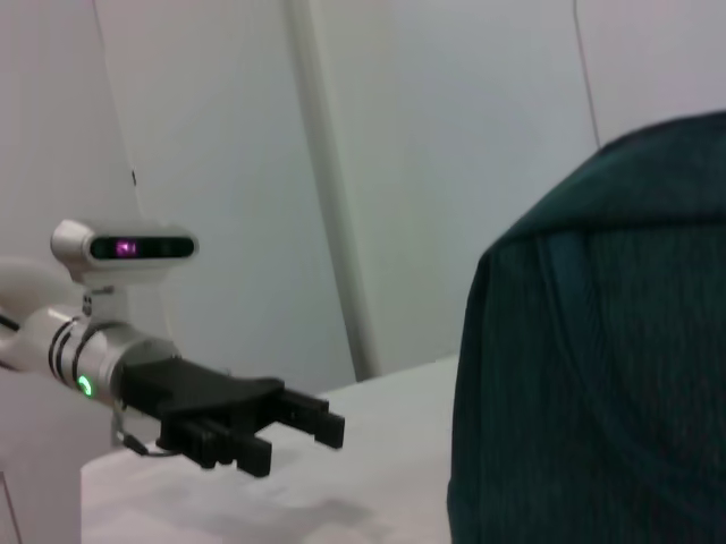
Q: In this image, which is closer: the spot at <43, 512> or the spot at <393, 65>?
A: The spot at <393, 65>
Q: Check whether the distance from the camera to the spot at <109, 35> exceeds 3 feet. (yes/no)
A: Yes
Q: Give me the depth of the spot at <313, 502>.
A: 1.8 feet
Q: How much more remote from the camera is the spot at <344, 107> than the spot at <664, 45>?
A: 2.1 feet
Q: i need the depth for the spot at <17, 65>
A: 4.5 feet
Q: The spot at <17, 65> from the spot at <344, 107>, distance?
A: 2.2 feet
